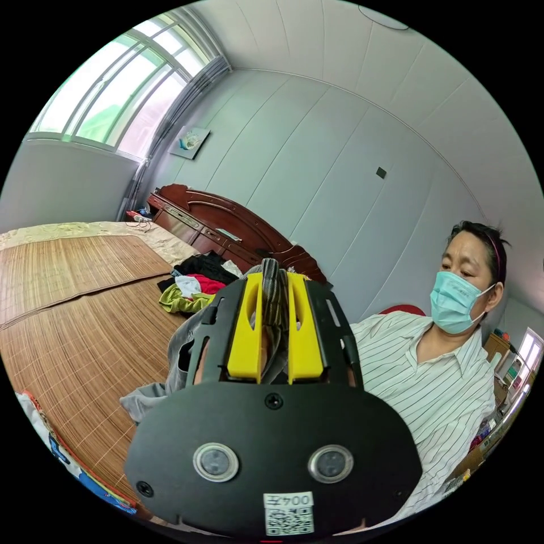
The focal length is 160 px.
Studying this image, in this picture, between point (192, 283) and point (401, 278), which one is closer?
point (192, 283)

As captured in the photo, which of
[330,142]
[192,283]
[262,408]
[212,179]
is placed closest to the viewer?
[262,408]

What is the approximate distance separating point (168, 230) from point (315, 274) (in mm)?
1789

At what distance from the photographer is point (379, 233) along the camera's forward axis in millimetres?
1471

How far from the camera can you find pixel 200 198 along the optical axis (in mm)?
1737

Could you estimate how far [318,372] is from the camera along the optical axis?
0.061 m

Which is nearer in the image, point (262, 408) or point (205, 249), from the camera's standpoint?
point (262, 408)

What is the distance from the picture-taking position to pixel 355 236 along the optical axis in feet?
5.046

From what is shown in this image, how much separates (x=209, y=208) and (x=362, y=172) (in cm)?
181.5

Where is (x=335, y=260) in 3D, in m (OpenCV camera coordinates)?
(0.674, -0.169, 1.637)

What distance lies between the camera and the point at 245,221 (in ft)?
5.568

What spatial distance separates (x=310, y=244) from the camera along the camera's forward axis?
1.657m

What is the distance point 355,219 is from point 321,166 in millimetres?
698

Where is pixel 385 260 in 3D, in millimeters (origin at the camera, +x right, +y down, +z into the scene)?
(1240, -174, 1510)

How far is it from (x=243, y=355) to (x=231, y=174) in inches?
82.97

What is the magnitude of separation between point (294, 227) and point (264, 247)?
0.391 m

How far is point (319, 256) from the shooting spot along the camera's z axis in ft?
5.458

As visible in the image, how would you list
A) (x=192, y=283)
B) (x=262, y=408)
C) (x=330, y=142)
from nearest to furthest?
(x=262, y=408) < (x=192, y=283) < (x=330, y=142)

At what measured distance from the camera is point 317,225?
1605mm

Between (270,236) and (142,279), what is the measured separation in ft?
4.162

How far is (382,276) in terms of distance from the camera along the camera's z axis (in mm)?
1550

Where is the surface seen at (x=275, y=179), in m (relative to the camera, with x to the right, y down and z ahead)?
(0.021, -1.082, 1.587)

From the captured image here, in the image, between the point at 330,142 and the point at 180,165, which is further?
the point at 180,165
